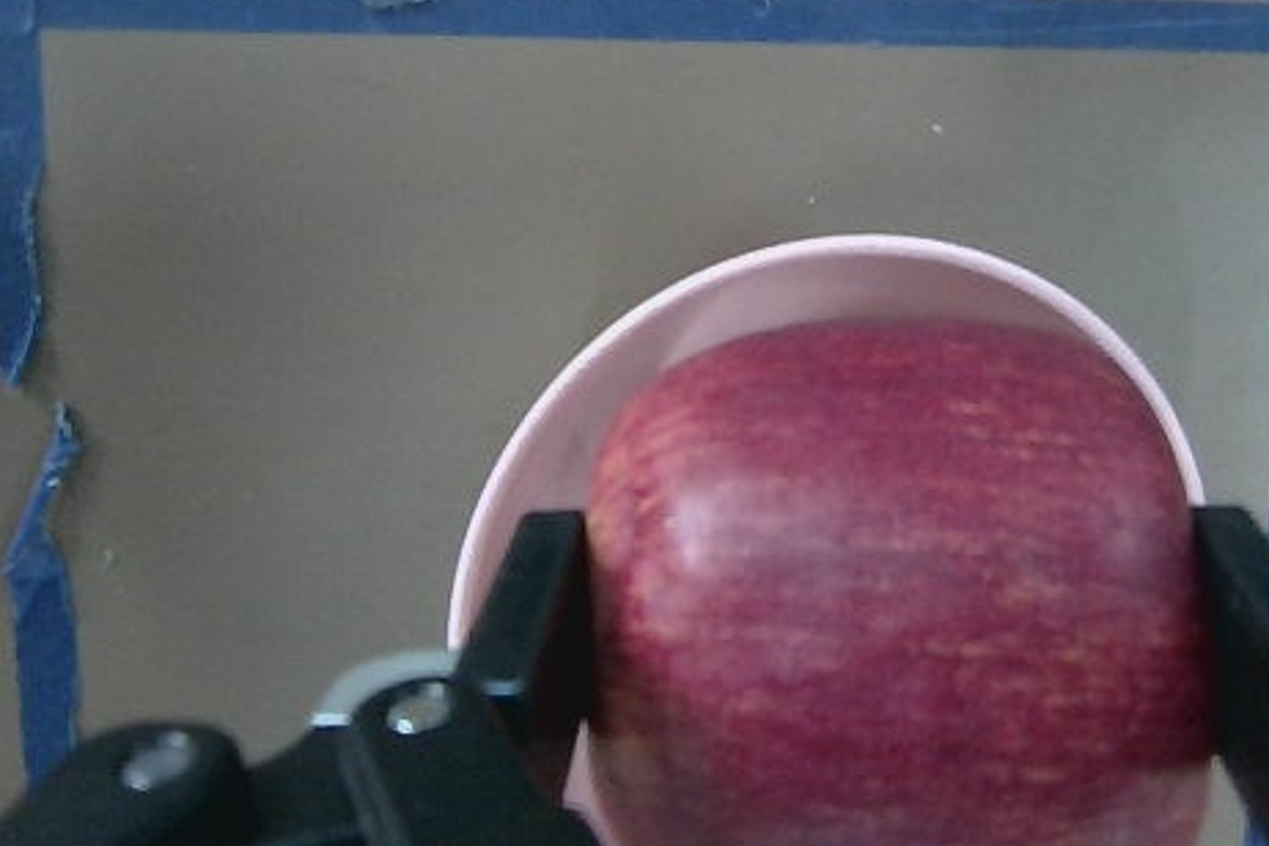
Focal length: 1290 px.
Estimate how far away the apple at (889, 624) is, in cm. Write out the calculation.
True size ≈ 6.5 cm
Opposite edges: (597, 624), (1201, 624)
Size in pixels = 1201 - 597 = 604 px
Distance from the camera = focal length × true size / size in pixels = 1290 × 6.5 / 604 = 13.9 cm
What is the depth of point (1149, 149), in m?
0.255
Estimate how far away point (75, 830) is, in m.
0.093
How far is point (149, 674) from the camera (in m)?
0.227
